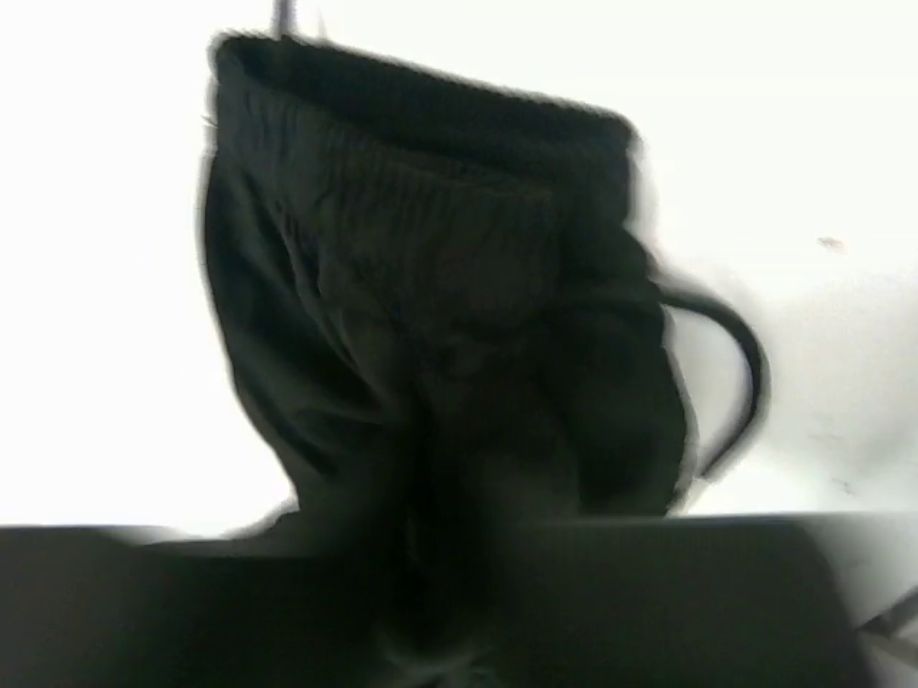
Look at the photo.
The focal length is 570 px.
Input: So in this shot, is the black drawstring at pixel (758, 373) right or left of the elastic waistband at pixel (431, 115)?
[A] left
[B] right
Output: B
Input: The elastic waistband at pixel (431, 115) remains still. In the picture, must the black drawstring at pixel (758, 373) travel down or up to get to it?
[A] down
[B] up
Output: B
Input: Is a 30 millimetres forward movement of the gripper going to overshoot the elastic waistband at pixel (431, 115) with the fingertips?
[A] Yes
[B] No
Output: B
